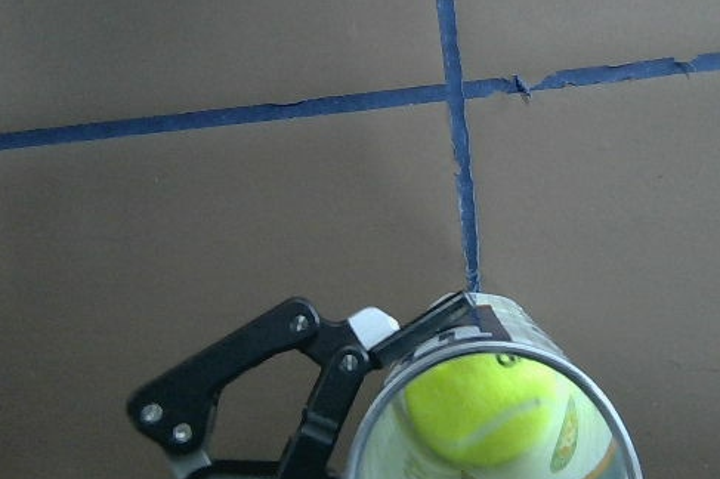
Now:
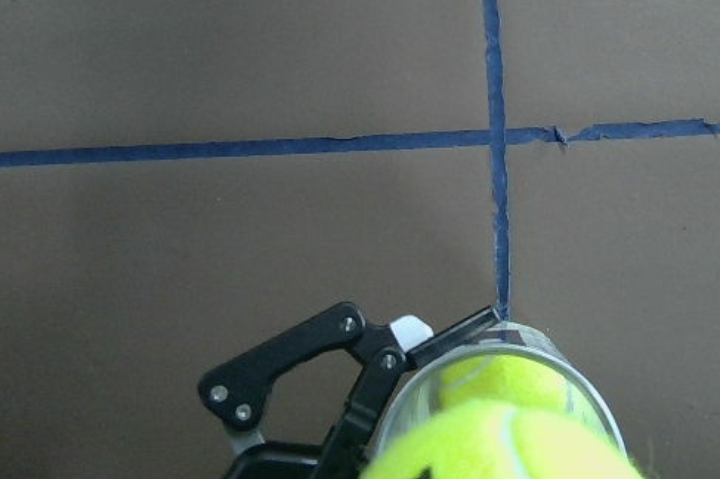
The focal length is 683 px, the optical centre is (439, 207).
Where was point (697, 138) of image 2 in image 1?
[668, 78]
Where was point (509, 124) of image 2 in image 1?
[466, 77]
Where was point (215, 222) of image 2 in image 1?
[153, 205]
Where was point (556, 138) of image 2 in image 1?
[518, 88]
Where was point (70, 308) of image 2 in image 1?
[2, 310]
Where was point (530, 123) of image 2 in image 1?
[489, 74]
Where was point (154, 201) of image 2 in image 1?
[84, 187]
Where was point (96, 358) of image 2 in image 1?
[37, 362]
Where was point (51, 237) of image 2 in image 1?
out of view
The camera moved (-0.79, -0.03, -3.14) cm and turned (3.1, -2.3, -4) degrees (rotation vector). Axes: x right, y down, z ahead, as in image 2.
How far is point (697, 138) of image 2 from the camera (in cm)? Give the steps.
Same point in image 1: (668, 78)
Lens distortion: small
With the camera's turn undone = (668, 78) rotated by (-3.1, 2.3, 4) degrees = (704, 132)
Parallax in x = 704 − 697 = 7 px, too small to triangulate
Depth by eye ≈ 41.5 cm
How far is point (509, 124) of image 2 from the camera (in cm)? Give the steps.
Same point in image 1: (466, 77)
Lens distortion: small
With the camera's turn undone = (466, 77) rotated by (-3.1, 2.3, 4) degrees = (501, 118)
Parallax in x = 501 − 509 = -8 px, too small to triangulate
Depth by eye ≈ 42.6 cm
